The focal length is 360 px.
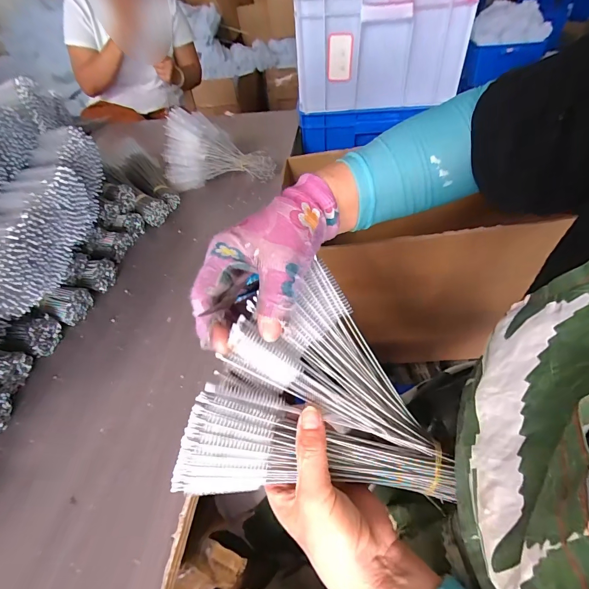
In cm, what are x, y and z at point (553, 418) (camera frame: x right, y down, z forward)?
(12.9, 6.2, 17.8)

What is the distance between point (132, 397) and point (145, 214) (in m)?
0.363

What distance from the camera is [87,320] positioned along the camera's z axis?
0.490m

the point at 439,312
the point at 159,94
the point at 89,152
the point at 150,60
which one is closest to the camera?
the point at 89,152

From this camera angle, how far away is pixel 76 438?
1.173 feet

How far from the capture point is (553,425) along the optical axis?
17.6 cm

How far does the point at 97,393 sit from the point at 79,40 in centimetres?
145.8

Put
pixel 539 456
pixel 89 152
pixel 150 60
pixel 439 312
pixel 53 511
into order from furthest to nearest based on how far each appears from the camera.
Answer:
1. pixel 150 60
2. pixel 439 312
3. pixel 89 152
4. pixel 53 511
5. pixel 539 456

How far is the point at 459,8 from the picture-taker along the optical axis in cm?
74.1

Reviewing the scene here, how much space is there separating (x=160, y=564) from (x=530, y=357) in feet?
0.997

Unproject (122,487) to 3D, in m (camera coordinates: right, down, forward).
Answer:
(-0.156, 0.175, 0.323)

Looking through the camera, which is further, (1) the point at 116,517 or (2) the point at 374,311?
(2) the point at 374,311

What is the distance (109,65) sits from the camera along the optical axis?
1288 millimetres

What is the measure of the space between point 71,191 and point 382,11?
73.5cm

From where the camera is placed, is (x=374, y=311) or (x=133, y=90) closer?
(x=374, y=311)

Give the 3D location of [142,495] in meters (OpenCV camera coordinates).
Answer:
(-0.136, 0.180, 0.318)

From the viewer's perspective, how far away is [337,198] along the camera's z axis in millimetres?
284

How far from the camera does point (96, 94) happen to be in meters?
1.341

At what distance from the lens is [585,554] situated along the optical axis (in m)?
0.111

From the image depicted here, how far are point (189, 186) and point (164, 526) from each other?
608 millimetres

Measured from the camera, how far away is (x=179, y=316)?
0.475 m

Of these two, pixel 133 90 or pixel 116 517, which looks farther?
pixel 133 90

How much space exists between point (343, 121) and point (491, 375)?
867 millimetres
